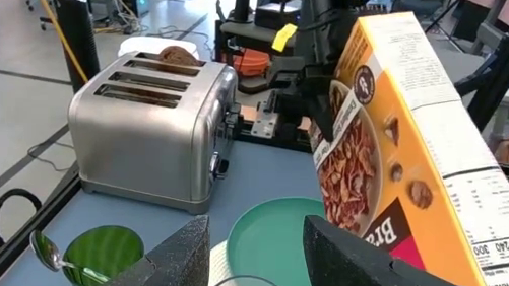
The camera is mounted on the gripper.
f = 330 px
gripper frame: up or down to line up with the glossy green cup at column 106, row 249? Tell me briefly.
The gripper should go down.
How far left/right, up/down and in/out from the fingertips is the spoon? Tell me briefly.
Roughly 20.2 cm left, 12.8 cm down and 19.7 cm forward.
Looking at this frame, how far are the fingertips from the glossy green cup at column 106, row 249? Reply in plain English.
About 34.0 cm from the glossy green cup at column 106, row 249.
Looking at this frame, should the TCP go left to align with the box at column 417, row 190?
no
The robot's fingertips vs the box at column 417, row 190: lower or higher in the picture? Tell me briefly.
In the picture, the robot's fingertips appear lower than the box at column 417, row 190.
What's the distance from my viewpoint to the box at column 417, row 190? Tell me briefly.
Around 25.2 cm.
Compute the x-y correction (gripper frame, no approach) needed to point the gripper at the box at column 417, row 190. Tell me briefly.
The gripper should go 13.3 cm right and 3.9 cm down.
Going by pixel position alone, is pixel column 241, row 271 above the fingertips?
No.
